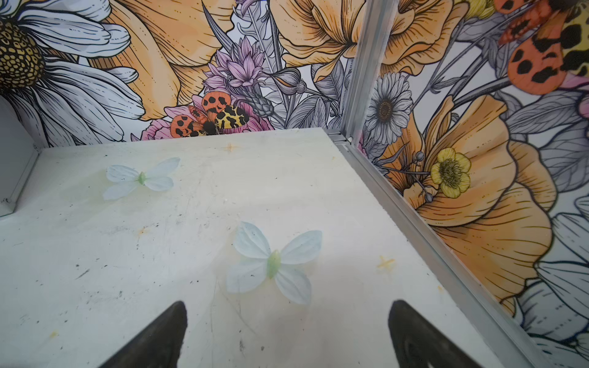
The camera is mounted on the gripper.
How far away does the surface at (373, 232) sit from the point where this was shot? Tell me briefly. It's roughly 25.8 centimetres from the lens.
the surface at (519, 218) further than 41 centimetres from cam No.
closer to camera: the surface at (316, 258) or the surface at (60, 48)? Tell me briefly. The surface at (316, 258) is closest.
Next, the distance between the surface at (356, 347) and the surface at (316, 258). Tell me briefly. Approximately 8.3 centimetres.
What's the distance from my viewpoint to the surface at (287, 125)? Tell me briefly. 46.3 centimetres from the camera.
